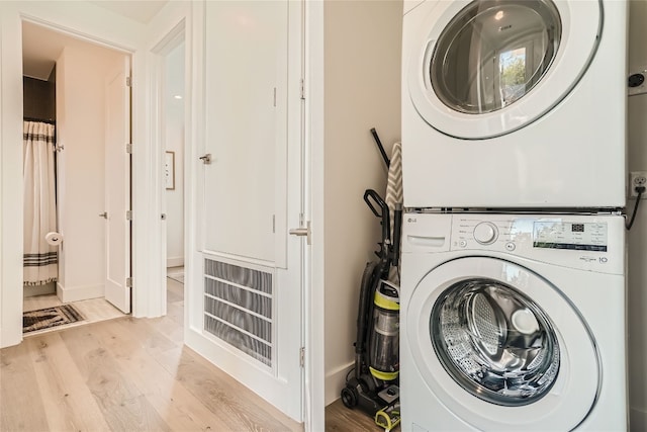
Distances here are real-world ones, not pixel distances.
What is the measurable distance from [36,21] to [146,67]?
2.20ft

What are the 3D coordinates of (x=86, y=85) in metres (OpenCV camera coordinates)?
(-2.31, -1.27, 3.07)

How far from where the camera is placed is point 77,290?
3.05 metres

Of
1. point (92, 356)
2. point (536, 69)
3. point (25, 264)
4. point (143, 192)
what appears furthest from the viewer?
point (25, 264)

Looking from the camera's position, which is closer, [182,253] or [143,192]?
[143,192]

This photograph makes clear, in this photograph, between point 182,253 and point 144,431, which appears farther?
point 182,253

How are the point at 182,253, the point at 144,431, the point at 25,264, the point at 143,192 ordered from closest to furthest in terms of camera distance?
the point at 144,431, the point at 143,192, the point at 25,264, the point at 182,253

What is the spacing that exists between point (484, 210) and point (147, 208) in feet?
8.21

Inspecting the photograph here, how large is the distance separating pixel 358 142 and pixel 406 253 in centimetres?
72

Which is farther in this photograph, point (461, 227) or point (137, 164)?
point (137, 164)

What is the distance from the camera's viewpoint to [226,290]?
1.78m

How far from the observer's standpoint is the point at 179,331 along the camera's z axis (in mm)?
2334

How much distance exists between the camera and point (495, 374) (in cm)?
105

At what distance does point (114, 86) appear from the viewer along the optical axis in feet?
9.46

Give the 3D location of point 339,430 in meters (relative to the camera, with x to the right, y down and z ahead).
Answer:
(0.07, 0.89, 1.31)

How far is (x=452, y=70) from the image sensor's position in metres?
1.19

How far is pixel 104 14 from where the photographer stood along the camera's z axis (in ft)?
8.02

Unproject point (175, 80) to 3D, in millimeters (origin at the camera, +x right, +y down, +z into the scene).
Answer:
(-1863, -1704, 3961)

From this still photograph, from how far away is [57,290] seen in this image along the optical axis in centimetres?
326

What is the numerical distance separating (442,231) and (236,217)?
3.51 feet

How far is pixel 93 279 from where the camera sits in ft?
10.3

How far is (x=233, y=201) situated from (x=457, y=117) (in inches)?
46.3

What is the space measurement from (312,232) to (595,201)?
2.56ft
